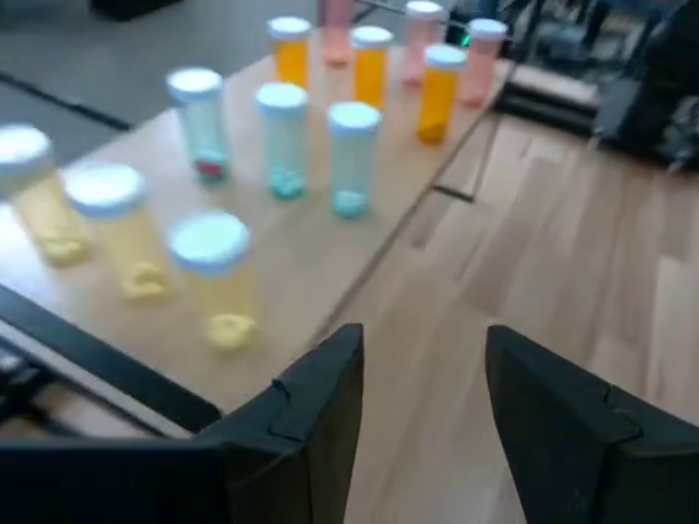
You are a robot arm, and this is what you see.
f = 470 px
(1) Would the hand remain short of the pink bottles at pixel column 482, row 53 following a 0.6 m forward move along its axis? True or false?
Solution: False.
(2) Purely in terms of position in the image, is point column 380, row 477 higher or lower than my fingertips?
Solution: Lower.
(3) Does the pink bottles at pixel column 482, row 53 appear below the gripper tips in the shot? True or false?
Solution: False.
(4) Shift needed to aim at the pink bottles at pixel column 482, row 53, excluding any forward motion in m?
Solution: Right: 0.059 m and up: 0.086 m.
